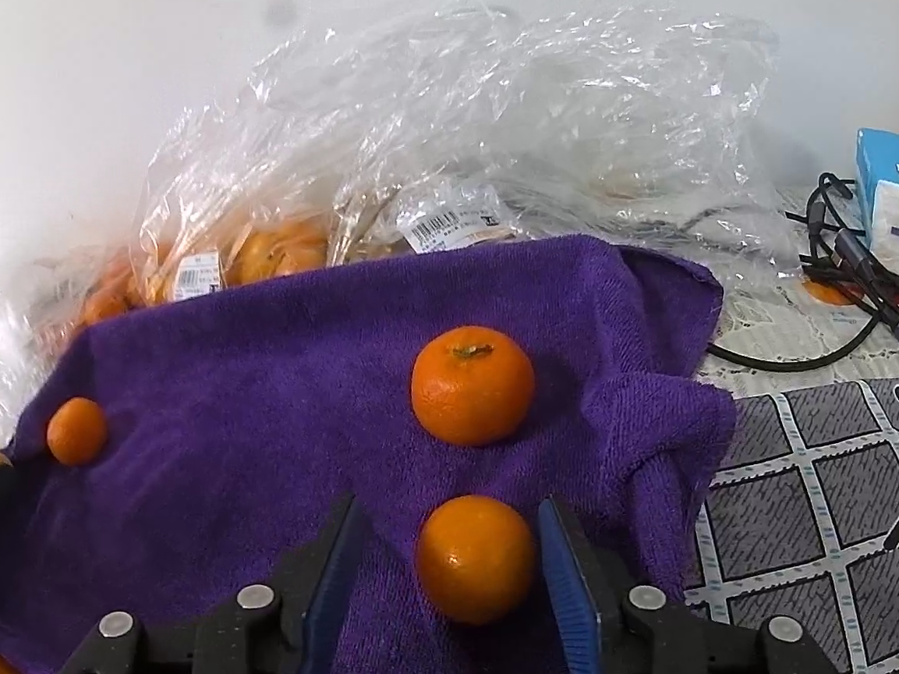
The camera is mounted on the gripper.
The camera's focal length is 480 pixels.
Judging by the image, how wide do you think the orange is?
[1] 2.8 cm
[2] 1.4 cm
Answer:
1
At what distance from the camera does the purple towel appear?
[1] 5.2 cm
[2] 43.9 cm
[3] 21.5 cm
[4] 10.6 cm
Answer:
3
